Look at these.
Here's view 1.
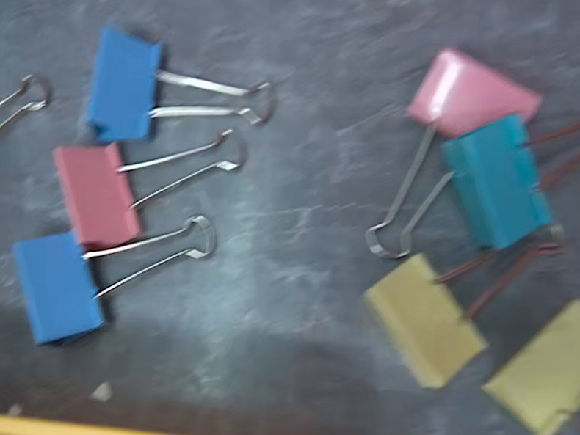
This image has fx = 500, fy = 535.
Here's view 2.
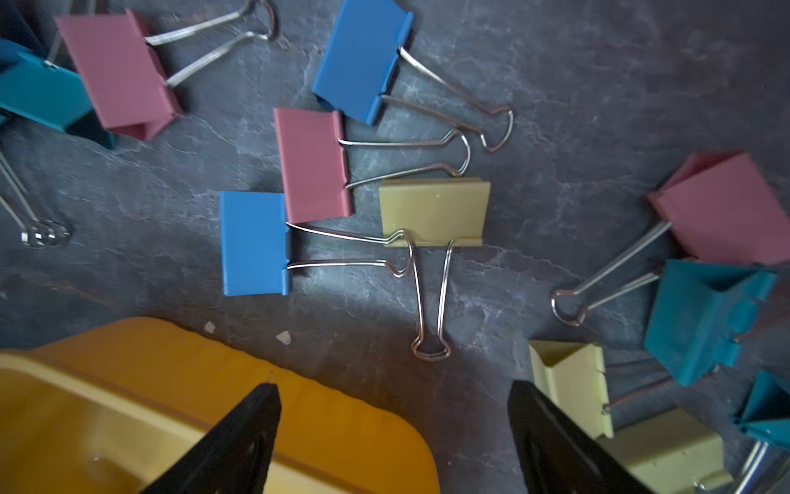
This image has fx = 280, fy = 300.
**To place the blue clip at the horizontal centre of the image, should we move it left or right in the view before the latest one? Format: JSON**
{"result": "left"}

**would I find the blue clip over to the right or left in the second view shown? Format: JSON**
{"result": "left"}

